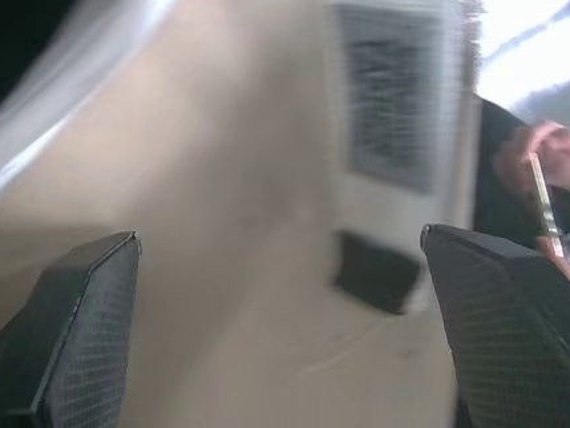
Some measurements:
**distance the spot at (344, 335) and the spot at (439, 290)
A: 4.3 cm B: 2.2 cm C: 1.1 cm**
A

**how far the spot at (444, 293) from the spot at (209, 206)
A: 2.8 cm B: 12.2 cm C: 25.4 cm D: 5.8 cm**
D

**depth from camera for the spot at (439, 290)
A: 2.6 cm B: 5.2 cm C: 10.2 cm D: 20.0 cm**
C

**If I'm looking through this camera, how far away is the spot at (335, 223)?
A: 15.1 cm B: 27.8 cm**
A

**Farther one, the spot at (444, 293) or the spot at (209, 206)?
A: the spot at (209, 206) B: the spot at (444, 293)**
A

